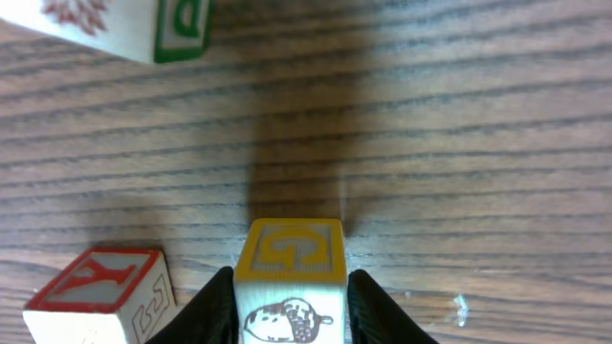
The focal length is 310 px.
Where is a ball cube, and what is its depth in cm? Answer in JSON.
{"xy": [290, 277], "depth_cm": 7.9}
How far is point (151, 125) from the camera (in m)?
0.096
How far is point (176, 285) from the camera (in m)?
0.122
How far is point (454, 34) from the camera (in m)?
0.082
